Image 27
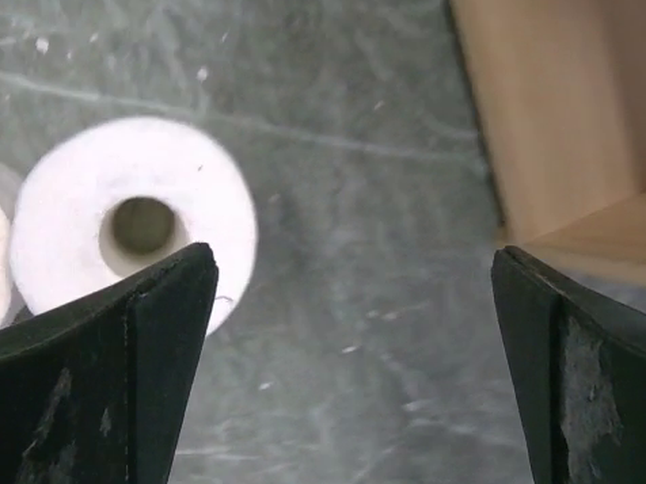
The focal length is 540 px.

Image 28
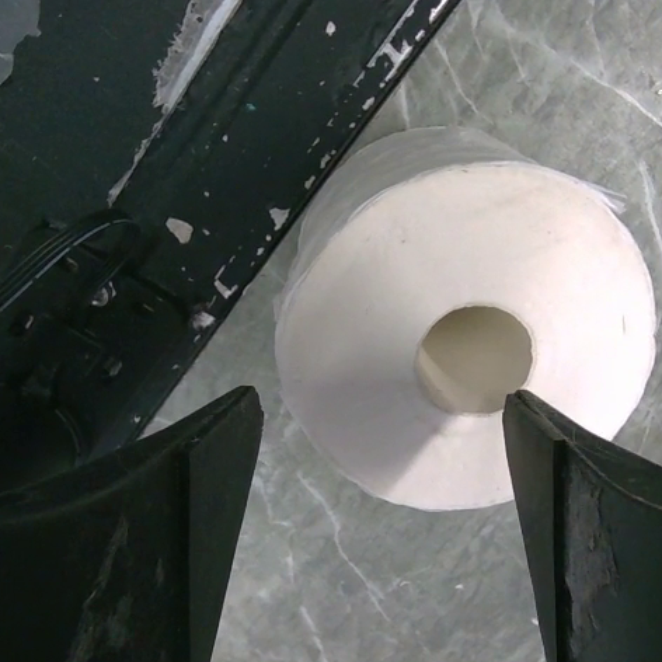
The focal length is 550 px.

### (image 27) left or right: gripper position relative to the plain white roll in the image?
right

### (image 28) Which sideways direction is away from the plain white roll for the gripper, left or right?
left

